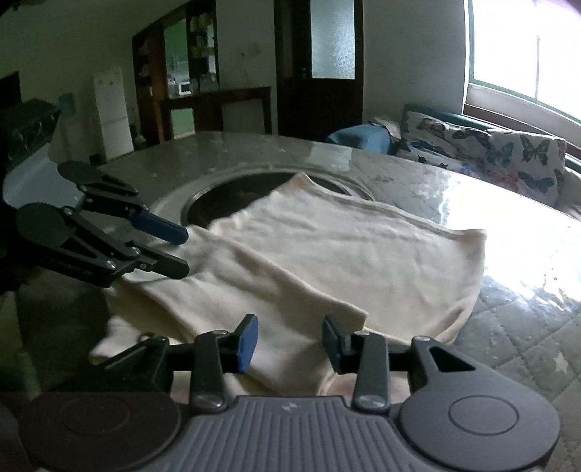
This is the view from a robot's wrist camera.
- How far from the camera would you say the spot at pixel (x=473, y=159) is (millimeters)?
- 1355 millimeters
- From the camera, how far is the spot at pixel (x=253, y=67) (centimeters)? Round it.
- 239 centimeters
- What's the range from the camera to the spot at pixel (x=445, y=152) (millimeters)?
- 1451 millimeters
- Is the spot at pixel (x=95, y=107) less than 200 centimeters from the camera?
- no
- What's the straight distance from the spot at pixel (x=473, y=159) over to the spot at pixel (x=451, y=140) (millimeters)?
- 181 millimeters
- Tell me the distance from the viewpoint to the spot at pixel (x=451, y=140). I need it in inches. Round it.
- 56 inches
